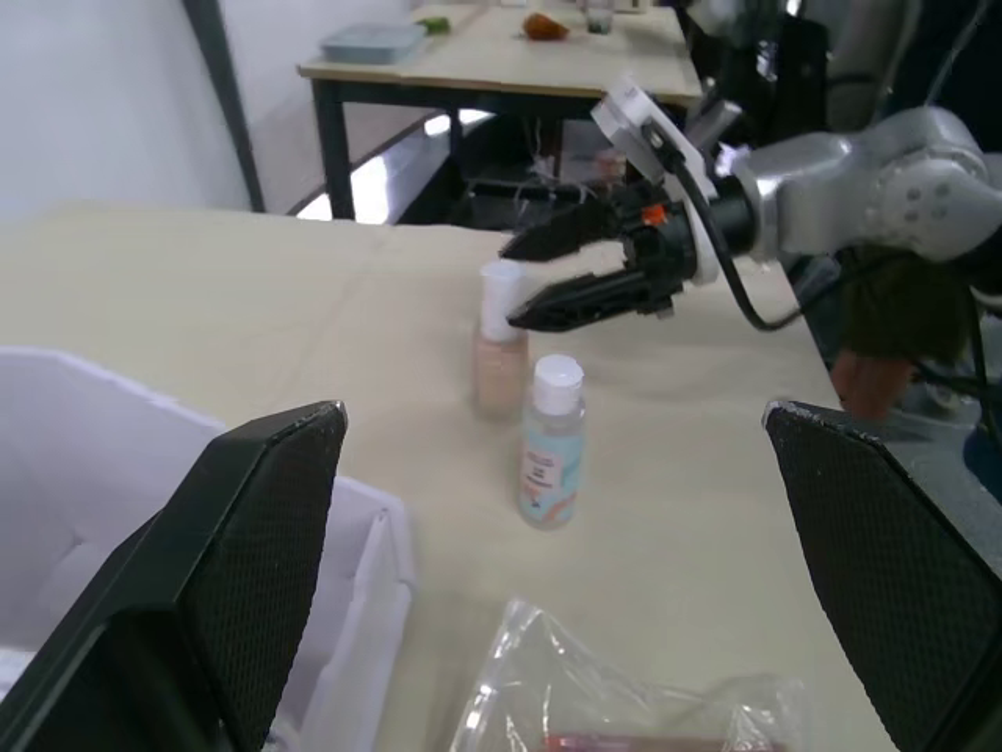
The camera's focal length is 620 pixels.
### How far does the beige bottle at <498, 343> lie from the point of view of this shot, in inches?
Approximately 14.6 in.

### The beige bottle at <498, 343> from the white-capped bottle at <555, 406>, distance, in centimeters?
It's about 8.6 cm.

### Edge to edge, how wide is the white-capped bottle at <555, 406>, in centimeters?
I'd say 3.0 cm.

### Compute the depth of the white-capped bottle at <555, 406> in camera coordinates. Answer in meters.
Maybe 0.295 m.

